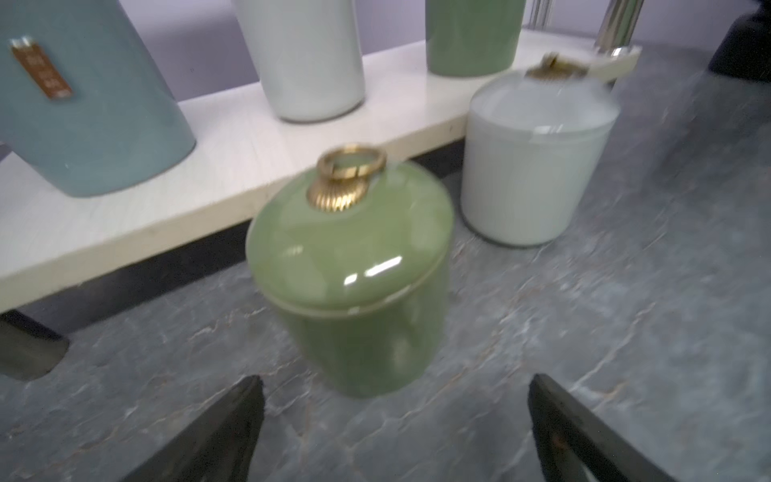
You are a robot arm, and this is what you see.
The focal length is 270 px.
To fit around the white tea canister at column 542, row 116, the fingers should spread 3 inches.
The z-distance from the camera to the white tea canister at column 542, row 116 is 5 inches.
